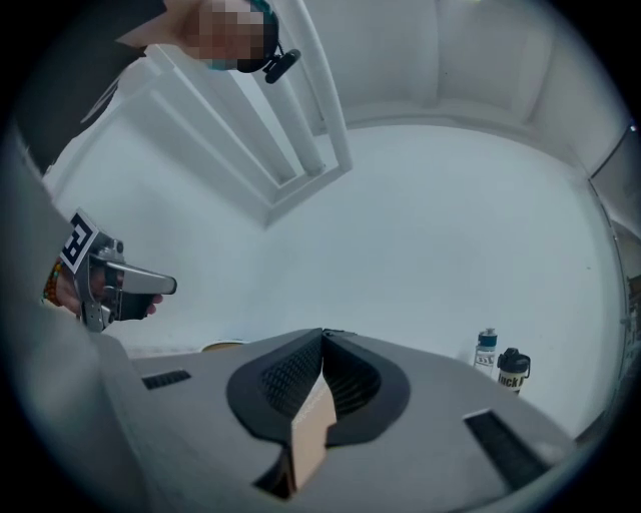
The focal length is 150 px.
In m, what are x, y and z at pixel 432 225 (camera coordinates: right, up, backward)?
(0.554, 0.146, -0.658)

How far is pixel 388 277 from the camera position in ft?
2.153

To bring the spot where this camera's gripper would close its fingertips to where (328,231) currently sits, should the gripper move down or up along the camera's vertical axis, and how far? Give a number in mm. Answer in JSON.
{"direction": "up", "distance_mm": 179}

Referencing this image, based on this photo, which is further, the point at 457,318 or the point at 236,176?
the point at 236,176

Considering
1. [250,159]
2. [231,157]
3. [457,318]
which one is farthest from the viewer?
[250,159]

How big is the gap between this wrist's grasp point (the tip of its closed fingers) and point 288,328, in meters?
0.709

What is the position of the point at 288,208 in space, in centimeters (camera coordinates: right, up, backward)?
(-22.2, 30.8, -97.7)

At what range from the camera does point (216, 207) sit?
64.5 centimetres

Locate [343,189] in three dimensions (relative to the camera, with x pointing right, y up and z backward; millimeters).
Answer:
(130, 403, -890)

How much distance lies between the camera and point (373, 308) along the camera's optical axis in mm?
635

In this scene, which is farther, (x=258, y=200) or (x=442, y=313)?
(x=258, y=200)

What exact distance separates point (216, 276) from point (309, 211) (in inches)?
24.87

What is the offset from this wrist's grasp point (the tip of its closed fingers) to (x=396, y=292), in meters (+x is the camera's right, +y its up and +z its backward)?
(0.336, -0.113, -0.519)

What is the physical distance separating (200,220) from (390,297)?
0.919m

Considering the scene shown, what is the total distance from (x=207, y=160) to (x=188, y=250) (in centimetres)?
44.0

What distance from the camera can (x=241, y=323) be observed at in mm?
783

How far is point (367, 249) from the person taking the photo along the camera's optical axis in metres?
0.727

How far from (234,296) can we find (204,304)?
0.180 metres

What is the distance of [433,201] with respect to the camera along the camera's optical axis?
2.267 feet

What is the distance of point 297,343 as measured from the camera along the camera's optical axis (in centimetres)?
7.8

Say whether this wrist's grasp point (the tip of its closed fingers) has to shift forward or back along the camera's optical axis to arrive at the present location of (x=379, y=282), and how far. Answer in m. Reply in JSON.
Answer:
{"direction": "forward", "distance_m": 0.556}

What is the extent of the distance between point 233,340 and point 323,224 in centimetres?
83.0

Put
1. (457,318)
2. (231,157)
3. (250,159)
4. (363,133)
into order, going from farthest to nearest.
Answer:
(363,133)
(250,159)
(231,157)
(457,318)

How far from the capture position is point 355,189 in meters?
0.864

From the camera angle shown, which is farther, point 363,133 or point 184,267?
point 363,133

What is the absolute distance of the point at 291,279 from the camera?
80.1 cm

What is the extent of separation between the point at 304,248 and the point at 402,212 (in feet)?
1.840
